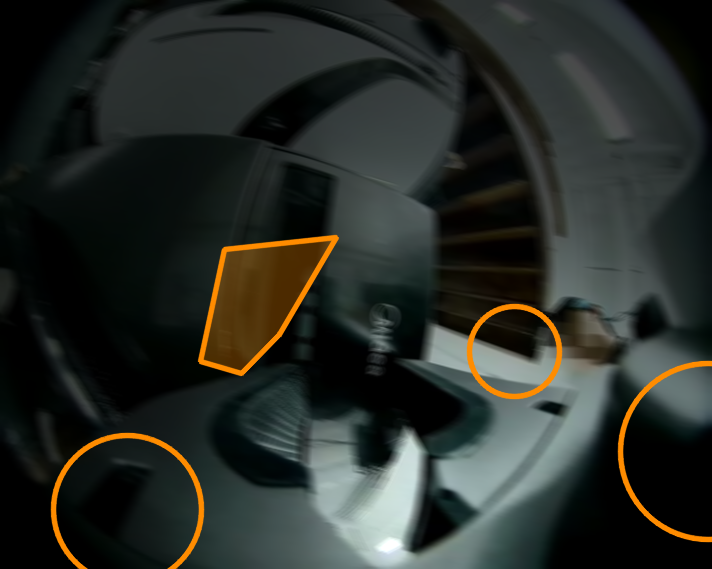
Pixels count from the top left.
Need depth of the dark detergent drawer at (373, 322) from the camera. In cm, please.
The camera is separated from the dark detergent drawer at (373, 322) by 9.3cm.

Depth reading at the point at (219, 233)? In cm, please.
The camera sees the point at (219, 233) at a depth of 6.2cm.

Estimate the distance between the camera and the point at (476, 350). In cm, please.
The camera is separated from the point at (476, 350) by 134.9cm.

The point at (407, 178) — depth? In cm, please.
Along the camera's viewing axis, the point at (407, 178) is 32.6cm out.

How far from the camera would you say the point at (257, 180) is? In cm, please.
The point at (257, 180) has a depth from the camera of 7.5cm.

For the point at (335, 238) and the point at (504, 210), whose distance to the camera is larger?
Of the two, the point at (335, 238) and the point at (504, 210), the farther is the point at (504, 210).

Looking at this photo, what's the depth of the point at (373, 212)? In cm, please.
From the lens, the point at (373, 212) is about 9.7cm away.

